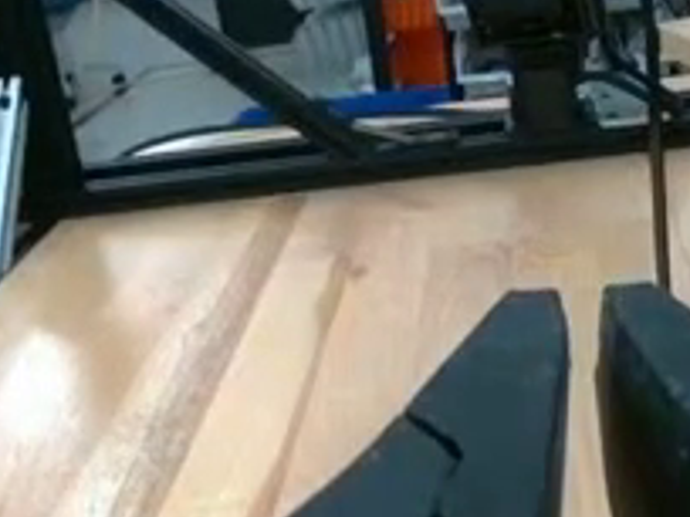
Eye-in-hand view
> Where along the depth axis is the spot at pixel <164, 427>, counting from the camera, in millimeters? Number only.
511
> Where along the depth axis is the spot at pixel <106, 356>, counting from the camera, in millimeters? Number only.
591
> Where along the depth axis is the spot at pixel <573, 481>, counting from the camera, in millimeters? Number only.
417
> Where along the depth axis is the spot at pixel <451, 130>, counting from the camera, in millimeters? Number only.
789
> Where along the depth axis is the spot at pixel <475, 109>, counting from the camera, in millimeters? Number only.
810
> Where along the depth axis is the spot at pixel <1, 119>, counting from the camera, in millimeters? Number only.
766
